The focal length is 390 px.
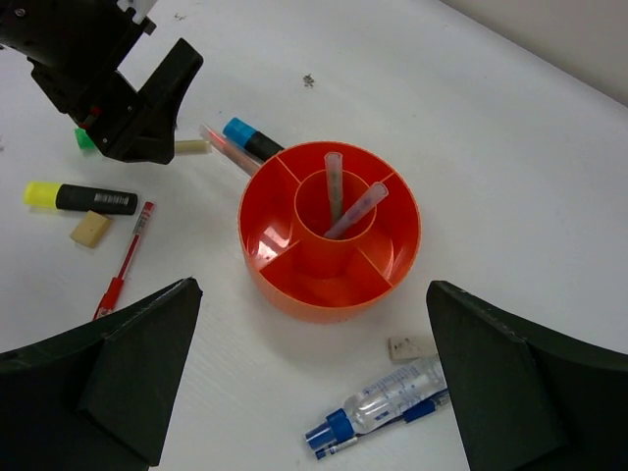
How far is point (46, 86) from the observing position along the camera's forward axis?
0.916 ft

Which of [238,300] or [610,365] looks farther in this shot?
[238,300]

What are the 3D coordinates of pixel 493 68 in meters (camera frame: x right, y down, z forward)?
(0.250, -0.227, 0.525)

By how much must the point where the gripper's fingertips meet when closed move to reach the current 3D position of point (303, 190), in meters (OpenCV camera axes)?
(-0.005, -0.054, 0.147)

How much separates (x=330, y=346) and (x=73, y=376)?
0.304 metres

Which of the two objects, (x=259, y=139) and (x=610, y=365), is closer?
(x=610, y=365)

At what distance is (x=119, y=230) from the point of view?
38.6 cm

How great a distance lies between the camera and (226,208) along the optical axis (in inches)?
16.00

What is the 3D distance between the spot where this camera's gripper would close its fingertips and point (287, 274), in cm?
20.4

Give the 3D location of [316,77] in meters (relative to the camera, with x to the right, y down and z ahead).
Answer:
(0.007, -0.199, 0.490)

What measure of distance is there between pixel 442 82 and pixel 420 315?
0.313 m

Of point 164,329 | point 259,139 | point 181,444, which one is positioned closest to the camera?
point 164,329

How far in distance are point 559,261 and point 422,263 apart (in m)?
0.157

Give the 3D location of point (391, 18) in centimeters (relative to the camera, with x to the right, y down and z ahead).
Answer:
(11.4, -30.7, 54.5)

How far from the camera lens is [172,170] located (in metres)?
0.418

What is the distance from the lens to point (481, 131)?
480 mm

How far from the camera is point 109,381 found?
8.6cm

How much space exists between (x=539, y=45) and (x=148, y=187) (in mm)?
555

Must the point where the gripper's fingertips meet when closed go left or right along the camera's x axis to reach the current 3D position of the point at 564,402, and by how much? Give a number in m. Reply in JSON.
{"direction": "right", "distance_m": 0.045}

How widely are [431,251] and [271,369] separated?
20.2 centimetres

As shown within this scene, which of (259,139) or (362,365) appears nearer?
(362,365)

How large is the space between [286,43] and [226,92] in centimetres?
11.4

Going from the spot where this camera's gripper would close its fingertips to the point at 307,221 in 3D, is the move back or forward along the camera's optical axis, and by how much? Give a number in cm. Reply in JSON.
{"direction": "forward", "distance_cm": 17.7}

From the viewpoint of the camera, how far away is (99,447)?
8.3 cm

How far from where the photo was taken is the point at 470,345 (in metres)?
0.107

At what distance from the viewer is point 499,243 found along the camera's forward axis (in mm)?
421

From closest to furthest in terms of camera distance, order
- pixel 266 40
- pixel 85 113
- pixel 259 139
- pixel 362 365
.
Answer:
pixel 85 113, pixel 362 365, pixel 259 139, pixel 266 40
